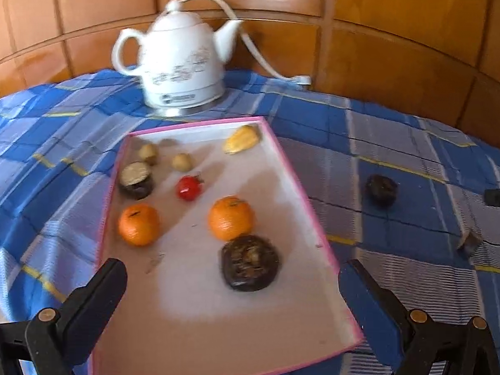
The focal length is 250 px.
[request] The dark round fruit @ (x=249, y=260): how wide (m)? Leave out the unit.
[reply] 0.047
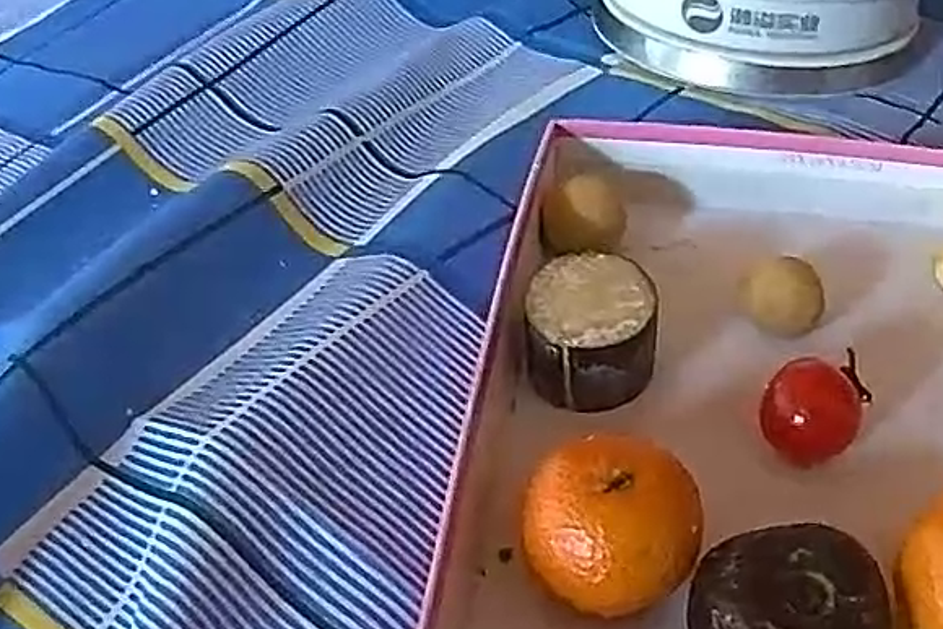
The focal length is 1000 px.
[request] The red cherry tomato: how wide (m)? Leave out the unit.
[reply] 0.029
